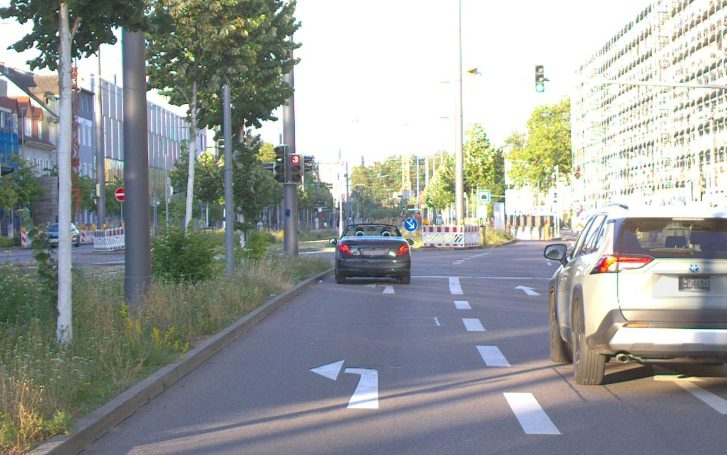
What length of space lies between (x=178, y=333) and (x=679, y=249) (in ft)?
22.9

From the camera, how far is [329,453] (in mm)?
12003

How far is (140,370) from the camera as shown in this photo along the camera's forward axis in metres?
16.3

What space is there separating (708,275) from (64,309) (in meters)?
6.97

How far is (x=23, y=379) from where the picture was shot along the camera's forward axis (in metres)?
13.6

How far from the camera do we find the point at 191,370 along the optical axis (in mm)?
16811

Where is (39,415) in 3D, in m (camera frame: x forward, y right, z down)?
(11.42, -2.00, 1.16)

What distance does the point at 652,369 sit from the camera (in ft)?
51.4

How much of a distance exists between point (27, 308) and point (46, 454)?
8.57 m

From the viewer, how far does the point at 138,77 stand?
23588mm

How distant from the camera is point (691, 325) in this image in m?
15.4

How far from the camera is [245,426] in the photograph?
13.5 m

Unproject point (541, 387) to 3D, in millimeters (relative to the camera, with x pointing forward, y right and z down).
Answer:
(16888, 1629, 1456)

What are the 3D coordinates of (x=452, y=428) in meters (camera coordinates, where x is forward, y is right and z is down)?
(13.56, 0.66, 1.47)

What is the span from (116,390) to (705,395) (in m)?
5.33

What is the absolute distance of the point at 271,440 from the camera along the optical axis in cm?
1273

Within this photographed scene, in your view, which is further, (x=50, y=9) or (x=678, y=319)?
(x=50, y=9)

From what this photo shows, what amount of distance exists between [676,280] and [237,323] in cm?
879

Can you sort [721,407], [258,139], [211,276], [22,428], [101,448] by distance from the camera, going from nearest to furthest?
[22,428] → [101,448] → [721,407] → [211,276] → [258,139]

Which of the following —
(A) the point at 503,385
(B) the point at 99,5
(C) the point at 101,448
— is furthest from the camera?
(B) the point at 99,5

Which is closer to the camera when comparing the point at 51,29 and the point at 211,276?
the point at 51,29

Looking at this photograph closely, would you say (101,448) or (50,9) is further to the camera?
(50,9)

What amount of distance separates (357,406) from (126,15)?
223 inches
